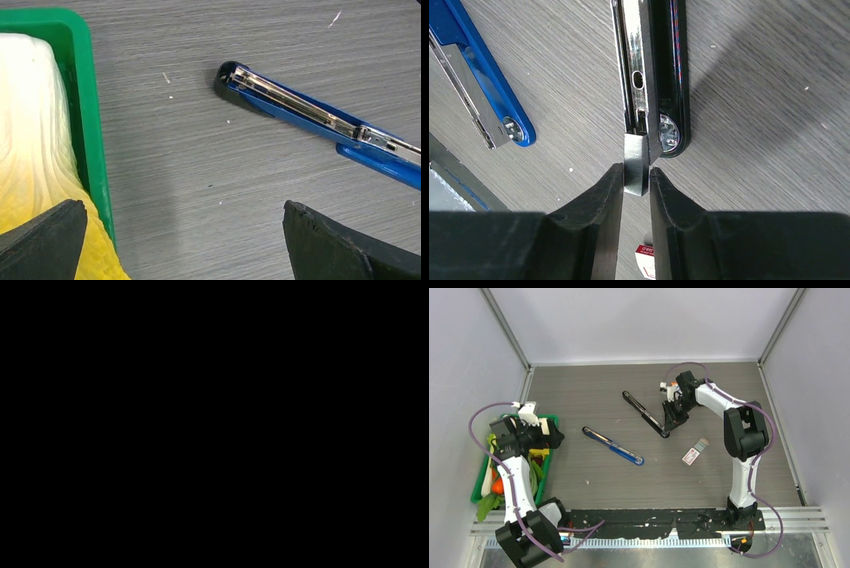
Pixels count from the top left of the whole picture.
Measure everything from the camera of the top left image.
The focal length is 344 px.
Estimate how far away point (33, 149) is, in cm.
19.9
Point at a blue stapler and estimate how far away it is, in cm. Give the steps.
Position in the image: (338, 122)
Endpoints: (335, 147), (350, 115)
Size in pixels = sqrt((350 - 335)**2 + (147 - 115)**2) = 35 px
Real size ~ 3.3 cm
Distance = focal length * real size / size in pixels = 344 * 3.3 / 35 = 32.4 cm
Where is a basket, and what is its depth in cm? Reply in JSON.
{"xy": [87, 87], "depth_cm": 22.3}
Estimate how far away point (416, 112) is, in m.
0.355
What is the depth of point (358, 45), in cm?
34.7
